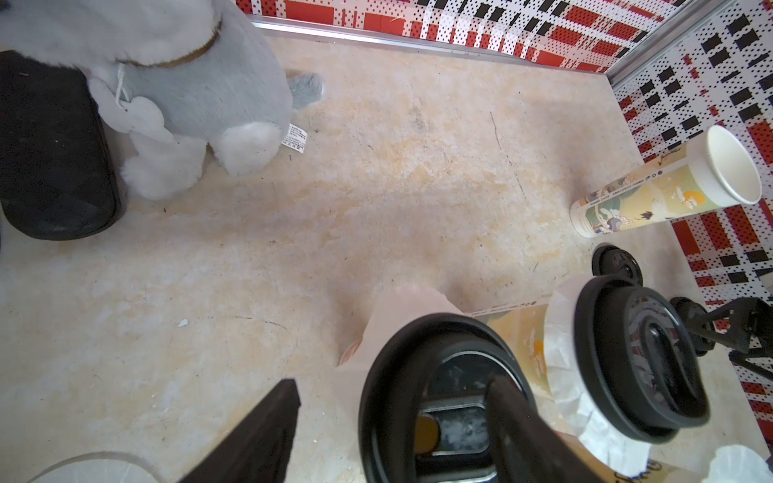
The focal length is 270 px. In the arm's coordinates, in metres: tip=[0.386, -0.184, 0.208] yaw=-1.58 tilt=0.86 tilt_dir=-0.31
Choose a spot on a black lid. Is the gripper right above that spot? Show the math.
Black lid: at (637, 361)
Spot straight below the gripper: (374, 383)
Offset right in the picture ~ 0.143 m
Offset up in the picture ~ 0.006 m
Picture right, in the arm's axes = (cos(yaw), sin(yaw)) = (cos(-1.58), sin(-1.58)) = (-0.009, -1.000)
Picture up, in the arm's axes = (-sin(yaw), cos(yaw)) = (1.000, -0.009)
Move = offset right * picture right + offset up * picture up = 0.143 * (-0.009, -1.000) + 0.006 * (1.000, -0.009) = (0.005, -0.143) m
New position = tip + move = (0.386, -0.184) + (0.005, -0.143) = (0.391, -0.327) m
Distance to move = sqrt(0.005**2 + (-0.143)**2) = 0.143 m
Lined up (within 0.02 m)? 0.143 >= 0.02, so no
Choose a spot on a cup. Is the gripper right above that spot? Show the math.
Cup: at (701, 178)
Spot straight below the gripper: (374, 383)
Offset right in the picture ~ 0.361 m
Offset up in the picture ~ 0.168 m
Picture right, in the arm's axes = (cos(yaw), sin(yaw)) = (cos(-1.58), sin(-1.58)) = (-0.009, -1.000)
Picture up, in the arm's axes = (-sin(yaw), cos(yaw)) = (1.000, -0.009)
Move = offset right * picture right + offset up * picture up = 0.361 * (-0.009, -1.000) + 0.168 * (1.000, -0.009) = (0.165, -0.363) m
New position = tip + move = (0.386, -0.184) + (0.165, -0.363) = (0.551, -0.547) m
Distance to move = sqrt(0.165**2 + (-0.363)**2) = 0.399 m
Lined up (within 0.02 m)? 0.399 >= 0.02, so no
